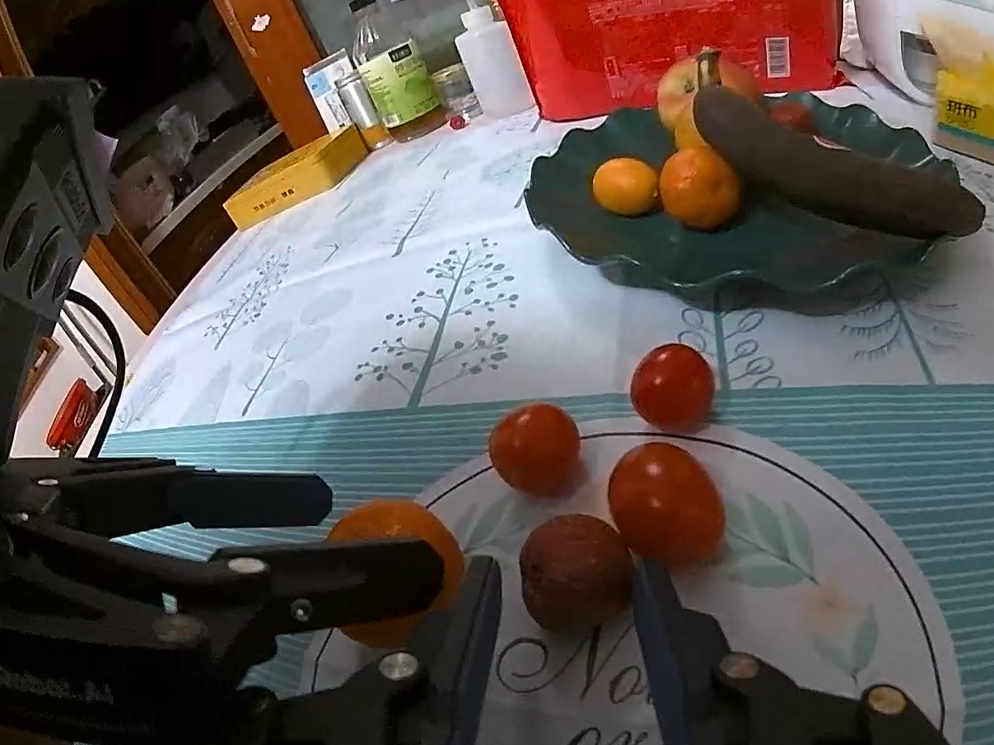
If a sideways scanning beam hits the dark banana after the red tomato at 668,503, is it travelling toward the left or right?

right

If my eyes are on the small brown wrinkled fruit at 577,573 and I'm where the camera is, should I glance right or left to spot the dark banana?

right

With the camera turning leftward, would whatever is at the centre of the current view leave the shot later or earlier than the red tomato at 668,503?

later

